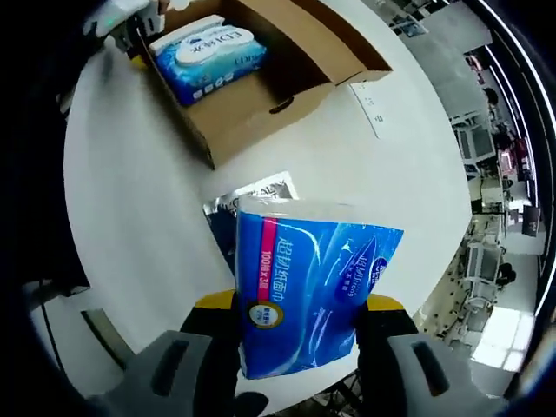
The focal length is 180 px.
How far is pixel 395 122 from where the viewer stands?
32.9 cm

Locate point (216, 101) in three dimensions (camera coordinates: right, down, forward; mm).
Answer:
(-104, -155, 206)

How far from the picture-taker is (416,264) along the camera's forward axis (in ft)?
1.128

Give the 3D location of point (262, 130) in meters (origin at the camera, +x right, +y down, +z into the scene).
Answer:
(-0.032, -0.091, 0.189)

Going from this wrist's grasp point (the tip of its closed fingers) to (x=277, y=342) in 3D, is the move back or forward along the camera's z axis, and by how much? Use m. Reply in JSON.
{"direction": "back", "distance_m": 0.051}

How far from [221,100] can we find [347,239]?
0.812ft

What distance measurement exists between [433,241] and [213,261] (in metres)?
0.500

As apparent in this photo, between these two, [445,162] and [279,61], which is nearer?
[279,61]

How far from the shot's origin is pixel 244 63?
0.187 metres

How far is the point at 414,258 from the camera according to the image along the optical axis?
13.38 inches

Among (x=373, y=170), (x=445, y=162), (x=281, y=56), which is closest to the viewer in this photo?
(x=281, y=56)

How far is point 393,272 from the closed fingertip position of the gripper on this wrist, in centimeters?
27.5

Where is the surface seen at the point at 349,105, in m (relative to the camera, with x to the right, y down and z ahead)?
(0.108, -0.197, 0.285)

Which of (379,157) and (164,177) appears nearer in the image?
(164,177)

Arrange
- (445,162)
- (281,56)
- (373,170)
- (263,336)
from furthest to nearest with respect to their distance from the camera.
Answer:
(445,162) > (373,170) > (281,56) > (263,336)

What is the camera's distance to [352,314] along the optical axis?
0.083 metres

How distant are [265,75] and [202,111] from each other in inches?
4.59

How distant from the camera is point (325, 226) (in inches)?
2.73

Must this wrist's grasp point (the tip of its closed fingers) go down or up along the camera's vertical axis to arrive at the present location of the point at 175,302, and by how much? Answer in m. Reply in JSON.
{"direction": "down", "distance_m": 0.066}

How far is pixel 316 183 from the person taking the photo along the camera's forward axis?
25.6 cm

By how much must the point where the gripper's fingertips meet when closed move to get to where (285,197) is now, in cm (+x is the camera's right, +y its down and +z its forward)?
(-1.9, -7.4, 11.0)

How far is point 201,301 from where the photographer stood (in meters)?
0.082

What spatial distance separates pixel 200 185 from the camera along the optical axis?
0.667ft

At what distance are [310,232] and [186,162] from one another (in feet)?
0.660

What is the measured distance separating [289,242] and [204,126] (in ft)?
0.702

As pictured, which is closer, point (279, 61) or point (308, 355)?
point (308, 355)

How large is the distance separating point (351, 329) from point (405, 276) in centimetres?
33.3
